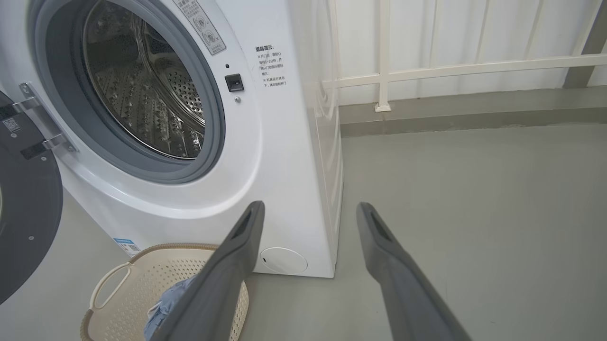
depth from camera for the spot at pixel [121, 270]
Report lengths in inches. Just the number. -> 19.7
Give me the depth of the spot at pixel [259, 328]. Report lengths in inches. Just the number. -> 18.7
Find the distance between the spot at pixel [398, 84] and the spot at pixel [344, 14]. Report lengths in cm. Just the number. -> 39.8
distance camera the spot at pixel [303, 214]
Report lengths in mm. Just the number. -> 407
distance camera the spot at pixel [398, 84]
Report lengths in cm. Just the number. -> 109.7
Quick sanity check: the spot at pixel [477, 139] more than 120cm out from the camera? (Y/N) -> N
